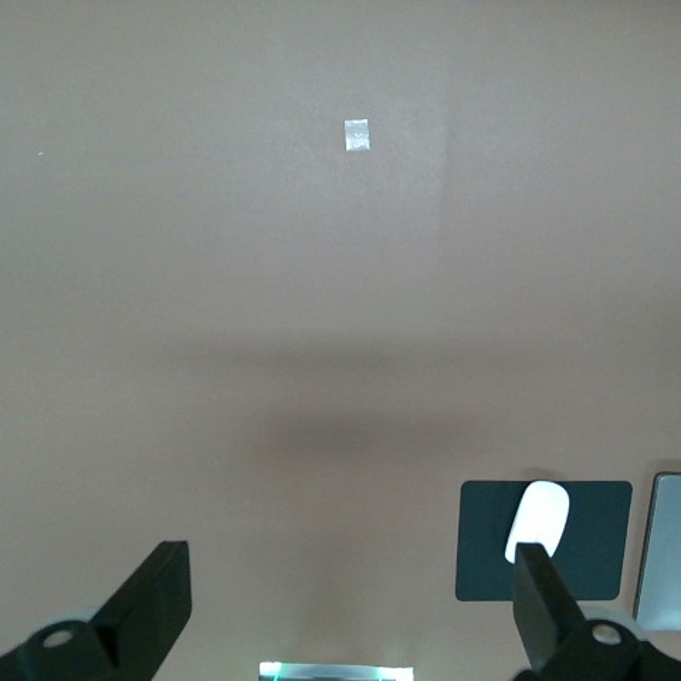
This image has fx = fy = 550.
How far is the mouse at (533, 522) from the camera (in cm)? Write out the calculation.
True span: about 6.1 cm
Edges: (515, 516), (562, 532)
Span in the image = sqrt((562 - 515)^2 + (532 - 516)^2) = 50 px
Depth = focal length * true span / span in the image = 550 * 6.1 / 50 = 67.1 cm
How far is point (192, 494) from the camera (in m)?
0.645
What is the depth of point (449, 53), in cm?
54.5
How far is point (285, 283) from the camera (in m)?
0.593
